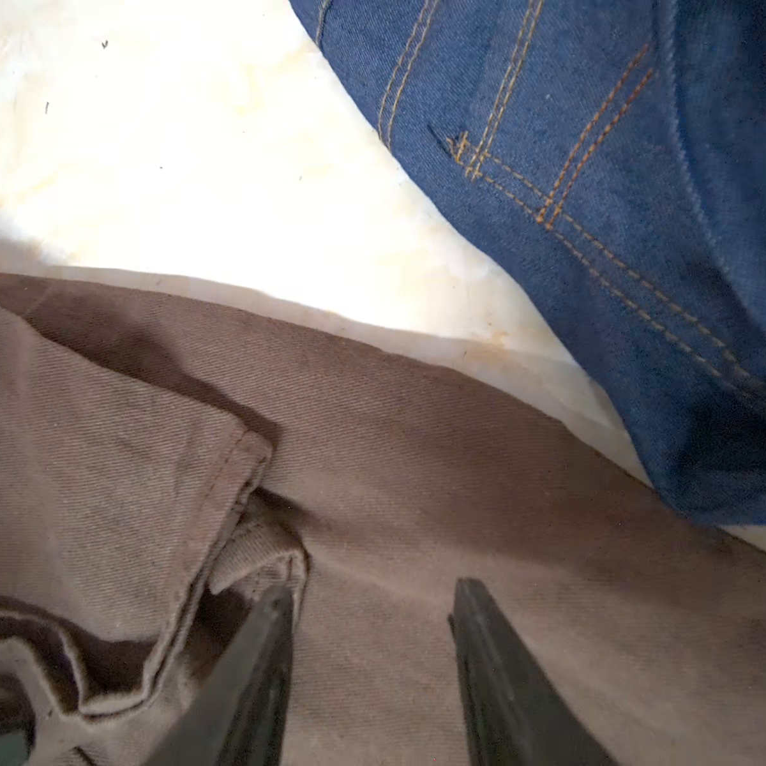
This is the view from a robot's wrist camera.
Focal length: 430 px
Prompt: What distance along the pointing axis separates the jaws from the denim trousers at 713,198?
1. 1.6 cm
2. 3.0 cm
3. 0.8 cm
Response: 2. 3.0 cm

Prompt: Aligning with the denim trousers at 713,198. Lateral correction? Vertical correction?
1. 6.9 cm to the right; 8.0 cm down
2. 6.9 cm to the left; 8.0 cm down
3. 6.9 cm to the left; 8.0 cm up
4. 6.9 cm to the right; 8.0 cm up
Response: 4. 6.9 cm to the right; 8.0 cm up

